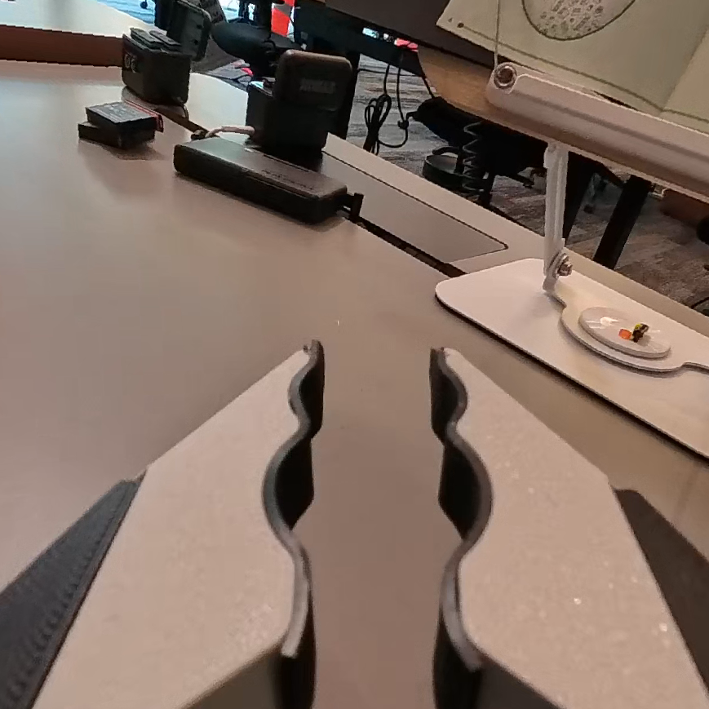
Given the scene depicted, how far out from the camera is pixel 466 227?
23.42 inches

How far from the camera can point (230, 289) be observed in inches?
15.45

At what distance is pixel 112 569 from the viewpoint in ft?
0.26

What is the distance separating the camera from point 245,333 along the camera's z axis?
35.4cm

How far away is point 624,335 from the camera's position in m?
0.42

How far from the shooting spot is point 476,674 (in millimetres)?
67

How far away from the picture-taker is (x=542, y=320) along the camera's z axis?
440 millimetres

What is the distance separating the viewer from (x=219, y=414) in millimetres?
109

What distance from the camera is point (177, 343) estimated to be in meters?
0.33
